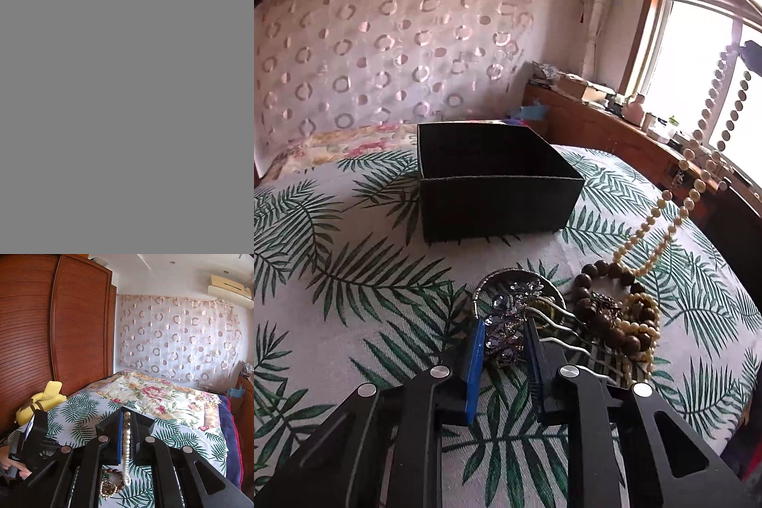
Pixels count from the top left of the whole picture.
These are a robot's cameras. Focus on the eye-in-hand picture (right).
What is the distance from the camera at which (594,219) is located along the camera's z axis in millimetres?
249

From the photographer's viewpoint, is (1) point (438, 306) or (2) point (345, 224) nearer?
(1) point (438, 306)

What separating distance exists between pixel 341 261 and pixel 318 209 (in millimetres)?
88

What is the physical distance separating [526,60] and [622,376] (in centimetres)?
235.9

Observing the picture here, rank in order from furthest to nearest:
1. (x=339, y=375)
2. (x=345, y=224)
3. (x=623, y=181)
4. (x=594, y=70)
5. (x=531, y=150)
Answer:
(x=594, y=70) > (x=623, y=181) > (x=531, y=150) > (x=345, y=224) > (x=339, y=375)

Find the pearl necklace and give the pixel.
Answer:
(701, 136)

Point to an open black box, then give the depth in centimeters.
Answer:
(496, 196), 16.6 centimeters

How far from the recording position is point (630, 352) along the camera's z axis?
0.433ft

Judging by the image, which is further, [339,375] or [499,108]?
[499,108]

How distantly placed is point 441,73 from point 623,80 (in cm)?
145.8

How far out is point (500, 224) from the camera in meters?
0.189

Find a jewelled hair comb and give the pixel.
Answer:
(509,304)

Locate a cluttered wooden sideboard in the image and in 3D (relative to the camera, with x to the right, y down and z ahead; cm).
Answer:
(622, 129), at (70.2, -77.1, 120.7)

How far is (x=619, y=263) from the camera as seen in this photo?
18.9 centimetres

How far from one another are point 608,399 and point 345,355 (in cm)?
13.6

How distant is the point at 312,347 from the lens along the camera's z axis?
102 millimetres

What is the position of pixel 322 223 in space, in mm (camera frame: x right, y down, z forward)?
(-170, -30, 171)

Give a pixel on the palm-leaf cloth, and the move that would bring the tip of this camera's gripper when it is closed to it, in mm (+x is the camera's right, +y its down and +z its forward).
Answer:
[349, 274], offset (-111, -28, 16)

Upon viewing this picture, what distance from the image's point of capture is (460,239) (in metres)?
0.188

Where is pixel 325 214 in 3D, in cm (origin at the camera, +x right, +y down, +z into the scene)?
(-17.4, -4.1, 18.0)

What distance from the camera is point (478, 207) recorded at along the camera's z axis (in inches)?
6.60

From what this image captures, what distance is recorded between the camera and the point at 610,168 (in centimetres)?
37.9
